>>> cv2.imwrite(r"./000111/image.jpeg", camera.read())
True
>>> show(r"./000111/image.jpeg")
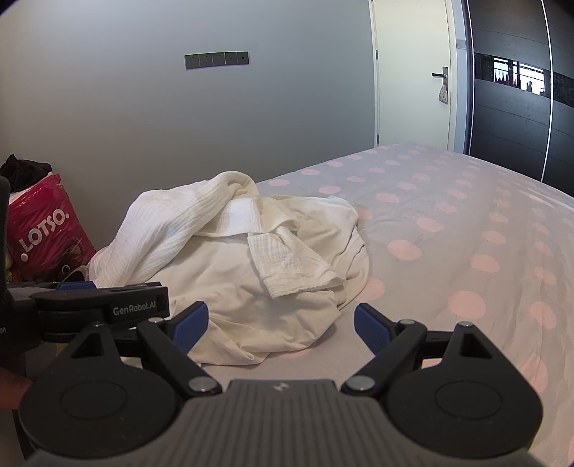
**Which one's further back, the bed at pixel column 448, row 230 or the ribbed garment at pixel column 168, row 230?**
The bed.

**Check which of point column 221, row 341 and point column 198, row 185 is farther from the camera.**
Point column 198, row 185.

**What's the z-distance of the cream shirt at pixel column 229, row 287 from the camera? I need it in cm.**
35.9 centimeters.

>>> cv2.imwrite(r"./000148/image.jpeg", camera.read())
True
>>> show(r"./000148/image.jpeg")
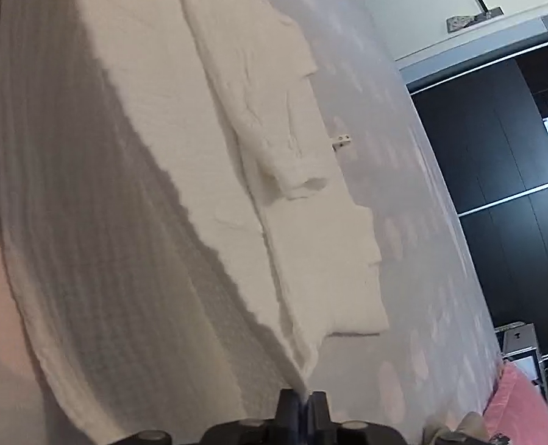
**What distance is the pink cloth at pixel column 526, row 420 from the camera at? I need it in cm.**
87.4 centimeters.

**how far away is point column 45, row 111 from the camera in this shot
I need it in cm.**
15.4 centimeters.

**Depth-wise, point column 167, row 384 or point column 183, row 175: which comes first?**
Point column 167, row 384.

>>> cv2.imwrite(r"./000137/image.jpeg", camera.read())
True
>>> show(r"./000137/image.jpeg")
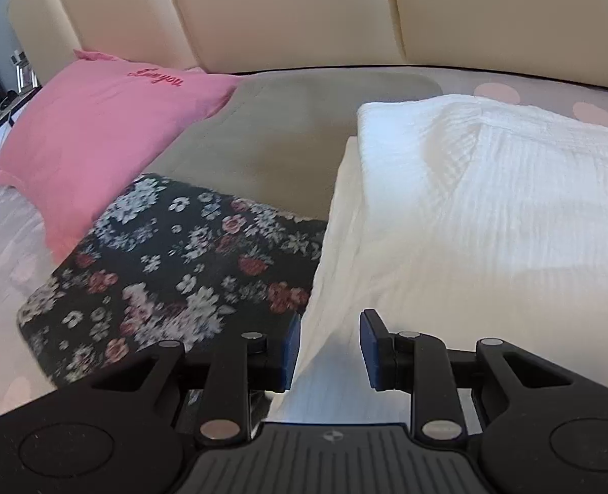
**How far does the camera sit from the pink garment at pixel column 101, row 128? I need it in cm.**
53.0 centimeters.

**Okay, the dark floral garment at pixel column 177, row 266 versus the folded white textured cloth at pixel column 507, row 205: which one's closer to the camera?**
The folded white textured cloth.

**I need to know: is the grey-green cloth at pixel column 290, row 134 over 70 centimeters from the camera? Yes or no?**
No.

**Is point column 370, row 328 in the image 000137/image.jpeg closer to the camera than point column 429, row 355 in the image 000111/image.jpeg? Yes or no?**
No.

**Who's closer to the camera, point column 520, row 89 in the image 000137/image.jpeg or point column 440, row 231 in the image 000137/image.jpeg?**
Point column 440, row 231 in the image 000137/image.jpeg.

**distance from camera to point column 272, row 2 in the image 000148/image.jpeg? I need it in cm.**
61.8 centimeters.

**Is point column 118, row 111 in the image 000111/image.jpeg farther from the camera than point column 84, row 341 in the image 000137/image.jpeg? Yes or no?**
Yes.

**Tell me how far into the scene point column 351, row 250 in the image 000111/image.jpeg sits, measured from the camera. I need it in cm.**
49.7 centimeters.

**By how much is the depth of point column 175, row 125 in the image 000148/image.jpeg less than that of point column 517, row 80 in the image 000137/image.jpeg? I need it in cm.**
17.9 centimeters.

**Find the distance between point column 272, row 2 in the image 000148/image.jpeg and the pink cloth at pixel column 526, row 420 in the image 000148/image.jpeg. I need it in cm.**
100.8 centimeters.

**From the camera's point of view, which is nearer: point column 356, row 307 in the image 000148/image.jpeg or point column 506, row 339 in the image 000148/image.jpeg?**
Point column 356, row 307 in the image 000148/image.jpeg.

